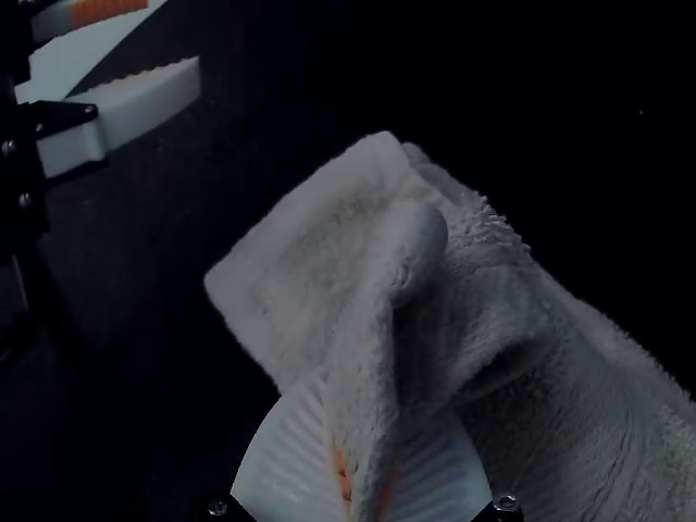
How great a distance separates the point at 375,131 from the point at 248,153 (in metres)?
0.067

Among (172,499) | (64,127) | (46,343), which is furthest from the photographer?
(46,343)

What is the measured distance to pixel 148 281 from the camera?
0.280 m

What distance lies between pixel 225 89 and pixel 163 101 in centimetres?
14.8

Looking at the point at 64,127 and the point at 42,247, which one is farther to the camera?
the point at 42,247

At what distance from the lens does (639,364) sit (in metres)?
0.175

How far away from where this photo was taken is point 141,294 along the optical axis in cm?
27.8

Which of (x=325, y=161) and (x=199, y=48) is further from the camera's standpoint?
(x=199, y=48)

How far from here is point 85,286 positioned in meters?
0.300

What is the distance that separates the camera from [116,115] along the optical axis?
168 millimetres

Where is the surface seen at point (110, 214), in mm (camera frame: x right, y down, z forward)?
(-139, -32, 314)

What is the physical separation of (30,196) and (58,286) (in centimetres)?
16.0

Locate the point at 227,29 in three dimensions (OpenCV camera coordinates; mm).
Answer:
(-80, -152, 341)

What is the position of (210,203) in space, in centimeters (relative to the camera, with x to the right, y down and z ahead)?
(-7.0, -3.3, 28.2)

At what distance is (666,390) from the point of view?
0.550 ft

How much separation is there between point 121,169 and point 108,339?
10.8 cm

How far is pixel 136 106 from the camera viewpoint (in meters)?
0.170

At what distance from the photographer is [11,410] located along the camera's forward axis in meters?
0.293

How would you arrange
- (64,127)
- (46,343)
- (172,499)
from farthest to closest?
(46,343)
(172,499)
(64,127)

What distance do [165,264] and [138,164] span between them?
7.9cm

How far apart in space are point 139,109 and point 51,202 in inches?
8.83

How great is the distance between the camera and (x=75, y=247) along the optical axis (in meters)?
0.318

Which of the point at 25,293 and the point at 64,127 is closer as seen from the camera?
the point at 64,127
